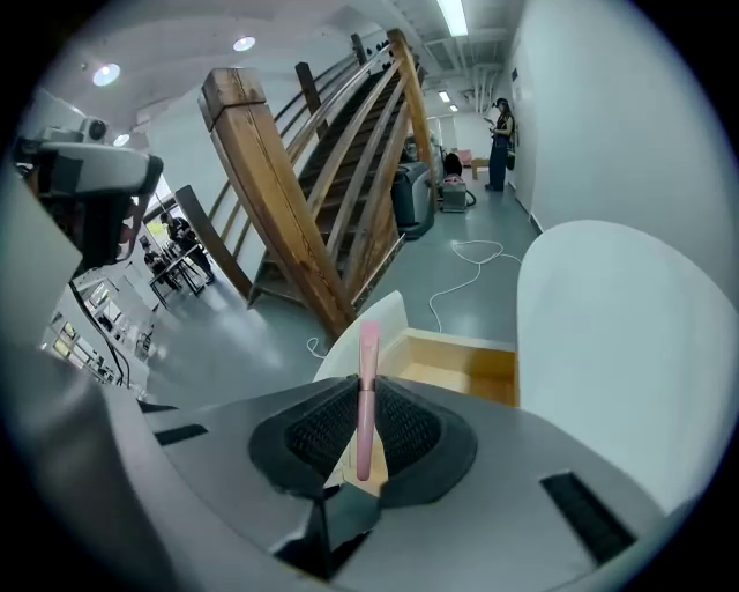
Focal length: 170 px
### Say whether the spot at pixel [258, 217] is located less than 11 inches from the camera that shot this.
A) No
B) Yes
A

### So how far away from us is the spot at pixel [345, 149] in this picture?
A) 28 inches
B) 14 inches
A

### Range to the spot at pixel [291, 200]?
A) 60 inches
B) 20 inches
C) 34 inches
B

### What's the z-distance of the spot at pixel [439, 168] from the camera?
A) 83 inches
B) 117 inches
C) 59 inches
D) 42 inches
A

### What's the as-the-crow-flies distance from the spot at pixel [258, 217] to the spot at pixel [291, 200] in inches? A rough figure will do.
5 inches

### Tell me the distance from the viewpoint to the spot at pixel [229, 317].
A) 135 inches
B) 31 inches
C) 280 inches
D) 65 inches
D

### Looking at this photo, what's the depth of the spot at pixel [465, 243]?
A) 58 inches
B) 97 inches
A

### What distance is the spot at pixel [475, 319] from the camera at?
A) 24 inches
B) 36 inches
B

